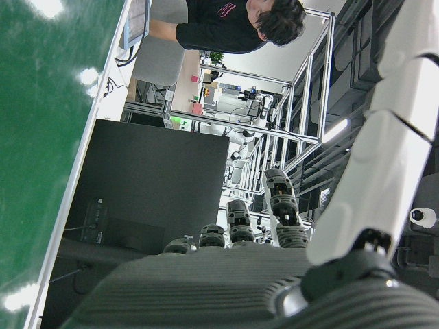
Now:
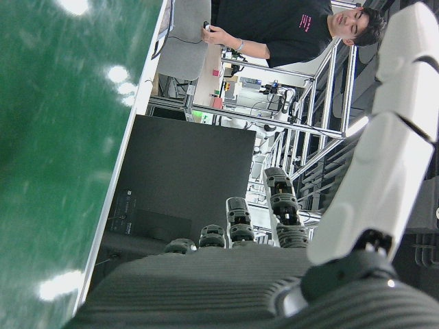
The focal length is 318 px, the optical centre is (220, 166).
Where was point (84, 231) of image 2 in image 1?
[35, 243]
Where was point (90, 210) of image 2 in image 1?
[41, 220]
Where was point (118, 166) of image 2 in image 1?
[75, 173]
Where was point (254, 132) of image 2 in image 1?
[228, 138]
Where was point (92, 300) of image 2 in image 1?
on the gripper
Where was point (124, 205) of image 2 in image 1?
[94, 214]
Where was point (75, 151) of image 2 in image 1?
[19, 157]
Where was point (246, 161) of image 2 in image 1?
[221, 167]
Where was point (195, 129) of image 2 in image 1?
[170, 135]
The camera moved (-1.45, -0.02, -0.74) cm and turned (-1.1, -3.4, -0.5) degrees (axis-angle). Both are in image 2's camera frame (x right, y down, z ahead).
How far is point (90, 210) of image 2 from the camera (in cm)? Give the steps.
Match in image 1: (41, 220)
Lens distortion: small
Without the rotation = (41, 220) rotated by (1.1, 3.4, 0.5) degrees = (65, 211)
Shift in x = 65 - 90 = -25 px
Pixels from centre = 65 - 220 = -155 px
Depth = (focal length * move right - pixels from centre * move ahead) / shift = (318 * (-1.45) - (-155) * (-0.74)) / (-25) = (-461.1 - 114.7) / (-25) = -575.8 / (-25) = 23.0 cm
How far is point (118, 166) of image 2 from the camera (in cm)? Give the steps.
Match in image 1: (75, 173)
Lens distortion: small
Without the rotation = (75, 173) rotated by (1.1, 3.4, 0.5) degrees = (97, 166)
Shift in x = 97 - 118 = -21 px
Pixels from centre = 97 - 220 = -123 px
Depth = (focal length * move right - pixels from centre * move ahead) / shift = (318 * (-1.45) - (-123) * (-0.74)) / (-21) = (-461.1 - 91.02) / (-21) = -552.12 / (-21) = 26.3 cm
